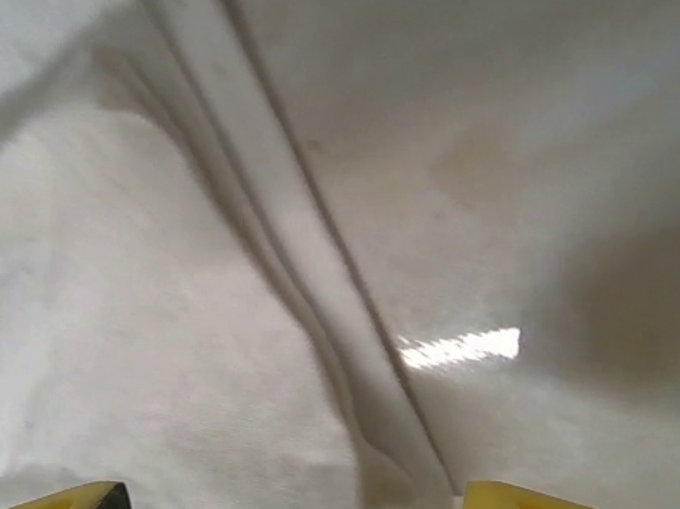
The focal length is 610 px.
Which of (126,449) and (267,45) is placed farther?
(126,449)

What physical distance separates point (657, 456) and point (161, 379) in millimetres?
108

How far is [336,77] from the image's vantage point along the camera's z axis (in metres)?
0.094

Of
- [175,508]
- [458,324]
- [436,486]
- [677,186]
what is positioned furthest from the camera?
[175,508]

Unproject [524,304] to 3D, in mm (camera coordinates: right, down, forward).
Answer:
(29, 8, 99)

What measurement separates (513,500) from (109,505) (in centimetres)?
5.6

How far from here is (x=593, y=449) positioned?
10.7 cm

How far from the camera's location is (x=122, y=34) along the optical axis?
0.106m

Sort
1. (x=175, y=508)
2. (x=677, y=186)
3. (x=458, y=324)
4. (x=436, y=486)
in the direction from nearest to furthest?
(x=677, y=186) < (x=458, y=324) < (x=436, y=486) < (x=175, y=508)

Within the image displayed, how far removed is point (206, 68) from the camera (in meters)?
0.102

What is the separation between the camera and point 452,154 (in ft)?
0.303

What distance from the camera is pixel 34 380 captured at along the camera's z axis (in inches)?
6.92

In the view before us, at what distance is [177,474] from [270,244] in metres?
0.088

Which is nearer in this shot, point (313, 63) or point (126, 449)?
point (313, 63)

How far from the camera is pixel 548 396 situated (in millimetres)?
105

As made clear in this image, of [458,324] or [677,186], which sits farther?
[458,324]

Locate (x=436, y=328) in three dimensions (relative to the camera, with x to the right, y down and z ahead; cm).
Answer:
(1.7, 1.3, 10.8)

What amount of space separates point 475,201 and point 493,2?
2.8cm

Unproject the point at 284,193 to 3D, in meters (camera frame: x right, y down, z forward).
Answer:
(-0.010, -0.011, 0.108)

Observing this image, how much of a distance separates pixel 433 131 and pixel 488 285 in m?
0.027

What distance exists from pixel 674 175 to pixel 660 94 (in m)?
0.011

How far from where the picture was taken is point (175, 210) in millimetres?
120

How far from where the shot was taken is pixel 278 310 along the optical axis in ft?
0.397
